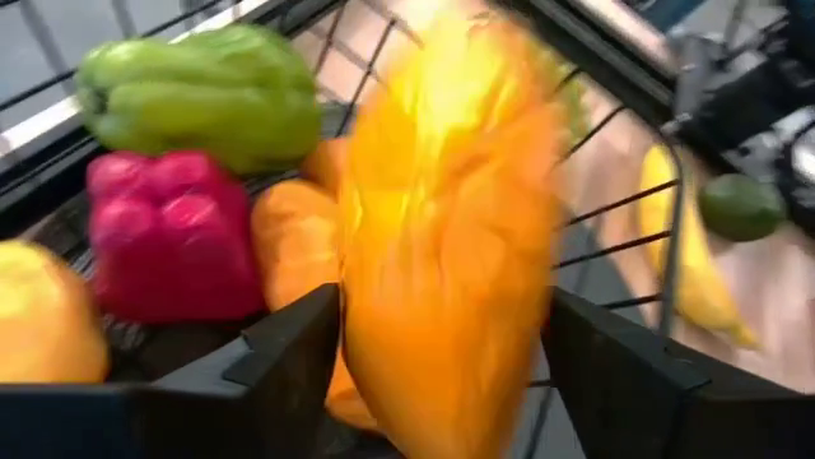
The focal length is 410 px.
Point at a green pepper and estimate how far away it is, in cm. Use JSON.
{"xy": [210, 93], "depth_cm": 15.1}
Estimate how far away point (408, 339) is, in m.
0.086
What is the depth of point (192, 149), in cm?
14.9
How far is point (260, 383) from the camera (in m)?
0.061
